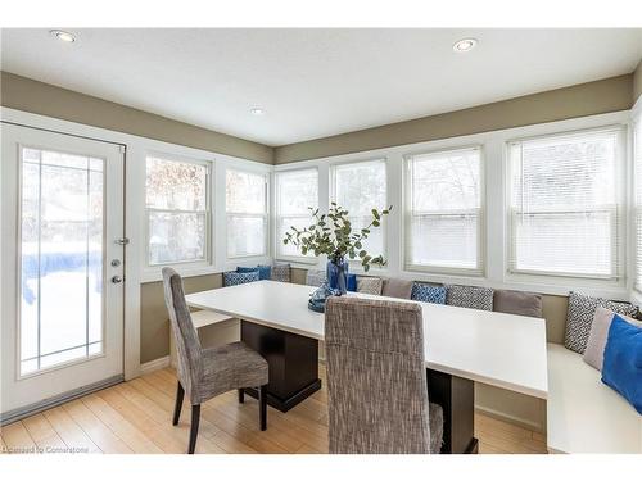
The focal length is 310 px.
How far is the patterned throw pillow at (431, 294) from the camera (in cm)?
295.3
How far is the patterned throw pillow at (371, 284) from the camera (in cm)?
326.6
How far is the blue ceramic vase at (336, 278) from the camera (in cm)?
208.8
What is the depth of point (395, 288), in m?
3.12
